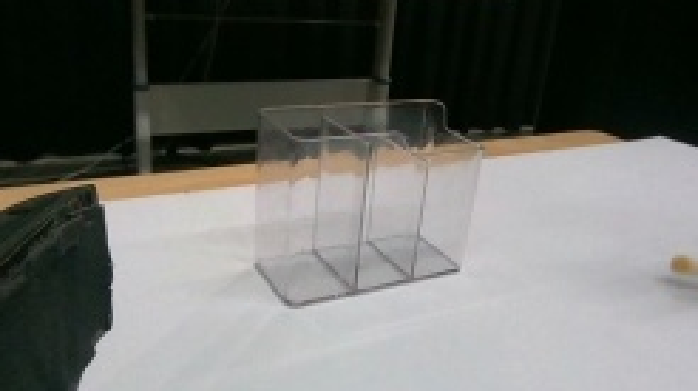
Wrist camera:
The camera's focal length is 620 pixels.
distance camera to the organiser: 34 cm.
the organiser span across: 13 cm.
